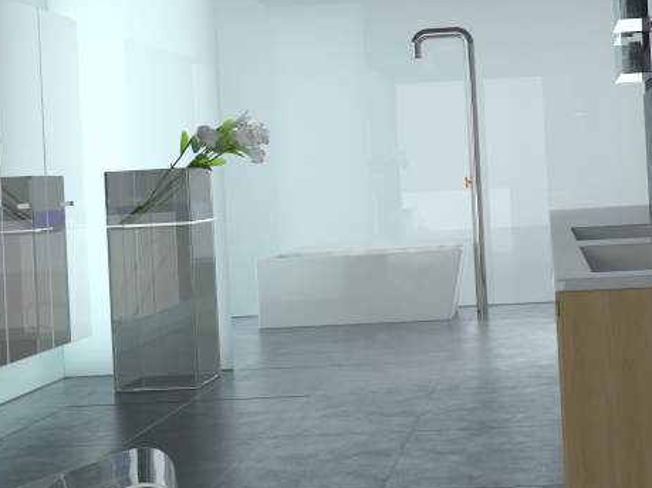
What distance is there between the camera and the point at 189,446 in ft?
22.3

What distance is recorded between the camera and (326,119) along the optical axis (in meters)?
13.2

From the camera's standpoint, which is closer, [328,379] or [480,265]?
[328,379]

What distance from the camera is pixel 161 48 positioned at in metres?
9.46

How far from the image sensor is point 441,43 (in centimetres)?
1291

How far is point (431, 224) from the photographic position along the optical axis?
1302 centimetres

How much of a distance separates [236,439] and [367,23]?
7040 mm

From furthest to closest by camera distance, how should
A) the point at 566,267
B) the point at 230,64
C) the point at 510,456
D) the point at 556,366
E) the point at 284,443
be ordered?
the point at 230,64, the point at 556,366, the point at 284,443, the point at 510,456, the point at 566,267

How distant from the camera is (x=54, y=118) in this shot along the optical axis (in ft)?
28.3

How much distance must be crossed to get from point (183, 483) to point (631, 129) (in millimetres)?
7978

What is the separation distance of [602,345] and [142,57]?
726 cm

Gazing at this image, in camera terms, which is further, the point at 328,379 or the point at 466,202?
the point at 466,202

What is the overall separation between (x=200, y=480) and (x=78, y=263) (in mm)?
3331

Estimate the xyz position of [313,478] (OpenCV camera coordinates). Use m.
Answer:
(-0.05, 1.05, 5.81)

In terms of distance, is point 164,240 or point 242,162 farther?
point 242,162

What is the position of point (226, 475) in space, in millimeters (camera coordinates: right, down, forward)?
(-448, 1067, 6007)

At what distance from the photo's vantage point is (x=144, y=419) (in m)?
7.71

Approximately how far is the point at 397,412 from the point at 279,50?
6.67 metres

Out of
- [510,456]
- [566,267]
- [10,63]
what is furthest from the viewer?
[10,63]

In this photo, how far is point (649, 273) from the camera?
271cm

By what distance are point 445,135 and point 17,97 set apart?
5817 millimetres

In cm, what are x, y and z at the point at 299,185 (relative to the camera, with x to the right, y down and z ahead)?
(-27, -62, 1324)

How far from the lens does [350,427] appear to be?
6944 mm
